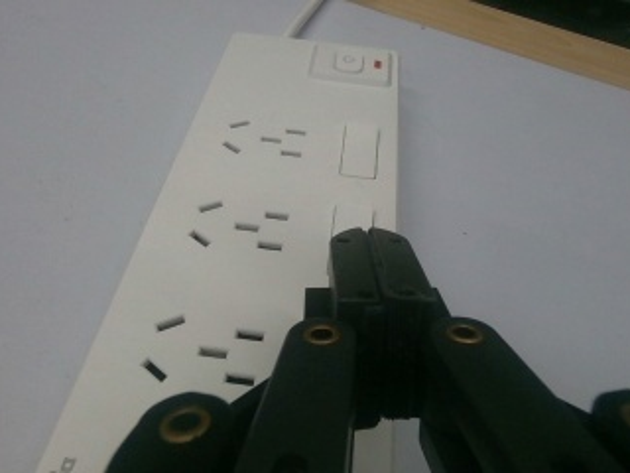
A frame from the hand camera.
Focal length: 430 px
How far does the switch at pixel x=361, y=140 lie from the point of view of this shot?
174 mm
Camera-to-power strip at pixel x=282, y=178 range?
160 mm
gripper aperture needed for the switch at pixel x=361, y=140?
13 mm
